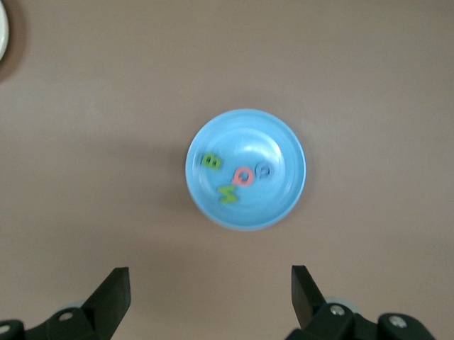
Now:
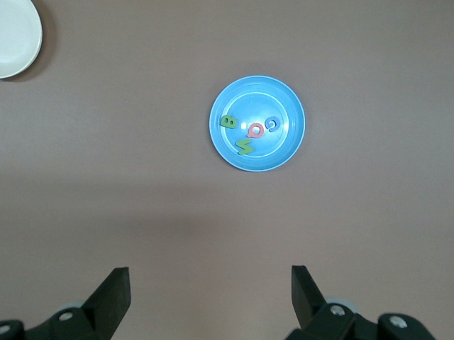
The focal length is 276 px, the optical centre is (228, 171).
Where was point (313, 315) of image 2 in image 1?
on the gripper
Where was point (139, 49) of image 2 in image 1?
[116, 63]
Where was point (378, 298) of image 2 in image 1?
out of view
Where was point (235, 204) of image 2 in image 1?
[209, 259]
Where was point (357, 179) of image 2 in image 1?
[365, 250]
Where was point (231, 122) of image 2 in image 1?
[214, 162]
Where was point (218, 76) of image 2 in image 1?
[205, 104]
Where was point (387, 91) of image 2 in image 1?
[420, 145]
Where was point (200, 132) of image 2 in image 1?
[177, 169]
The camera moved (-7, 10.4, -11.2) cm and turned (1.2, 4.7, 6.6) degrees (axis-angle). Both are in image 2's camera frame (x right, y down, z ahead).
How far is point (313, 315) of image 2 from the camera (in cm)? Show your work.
In image 1: it moves with the camera, so can't triangulate
Estimated depth: about 11.0 cm
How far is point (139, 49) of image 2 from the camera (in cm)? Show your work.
In image 1: (116, 63)
Lens distortion: small
Without the rotation = (116, 63) rotated by (-1.2, -4.7, -6.6) degrees = (78, 81)
Shift in x = 78 - 139 = -61 px
Pixels from centre = 78 - 228 = -150 px
Depth = (focal length * move right - pixels from centre * move ahead) / shift = (276 * (-7) - (-150) * (-11.2)) / (-61) = (-1932 - 1680) / (-61) = -3612 / (-61) = 59.2 cm
